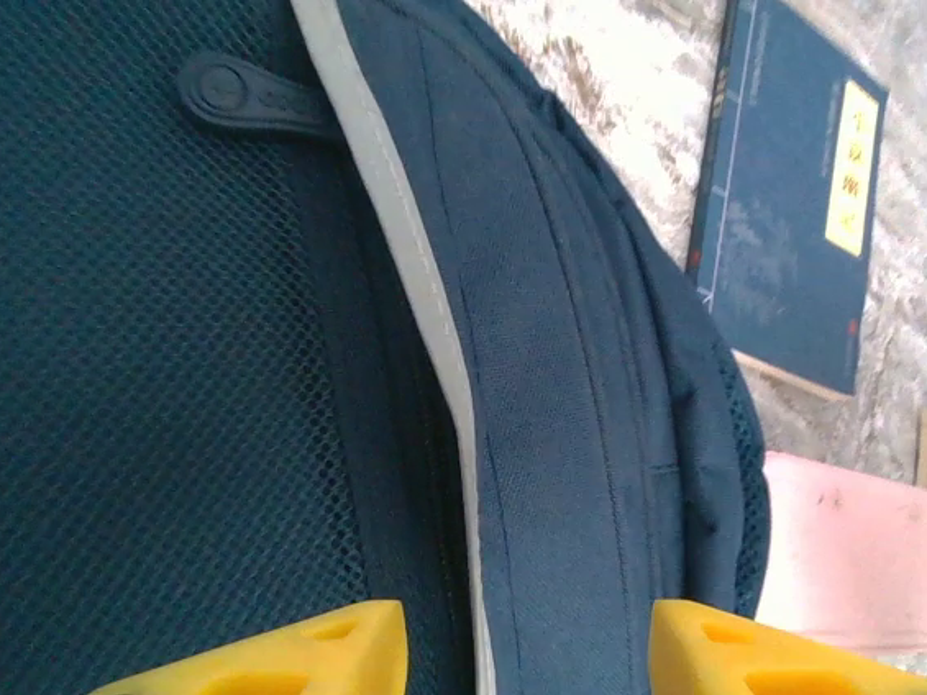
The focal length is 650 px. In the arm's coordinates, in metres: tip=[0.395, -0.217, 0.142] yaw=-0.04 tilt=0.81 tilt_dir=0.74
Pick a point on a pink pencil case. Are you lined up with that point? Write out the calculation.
Pink pencil case: pixel (865, 545)
Where the gripper would land if lowered vertically: (274, 535)
Offset right in the image ~ 0.281 m
Offset up in the image ~ -0.026 m
Image right, in the arm's axes = (cos(yaw), sin(yaw)) = (cos(-0.04), sin(-0.04)) = (0.999, -0.040)
Image up, in the arm's axes = (-sin(yaw), cos(yaw)) = (0.040, 0.999)
Move = offset right * image right + offset up * image up = 0.281 * (0.999, -0.040) + (-0.026) * (0.040, 0.999) = (0.280, -0.037) m
New position = tip + move = (0.395, -0.217) + (0.280, -0.037) = (0.675, -0.254) m
Length of the move = sqrt(0.280**2 + (-0.037)**2) = 0.282 m
Lined up (within 0.02 m)? 0.282 >= 0.02, so no
